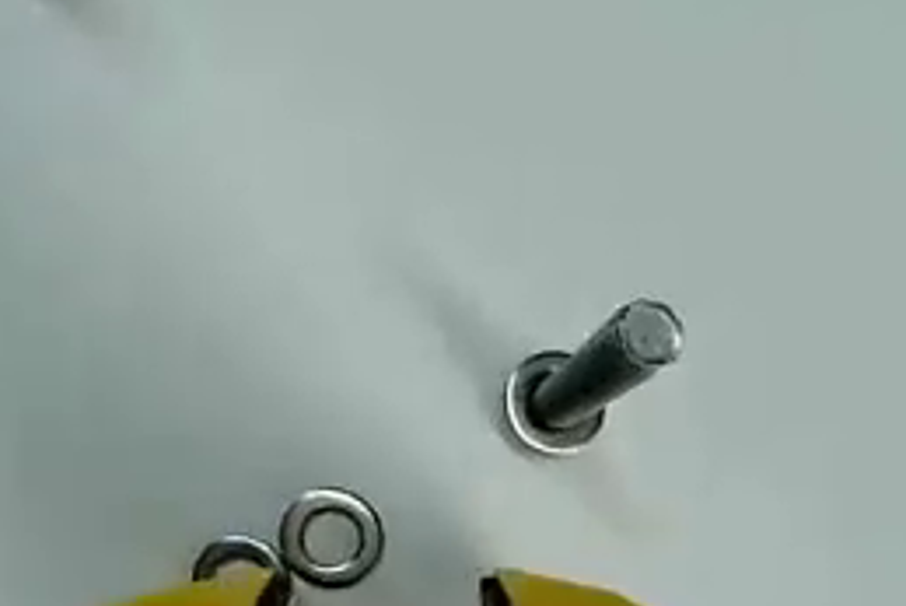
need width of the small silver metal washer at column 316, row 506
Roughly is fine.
2 cm

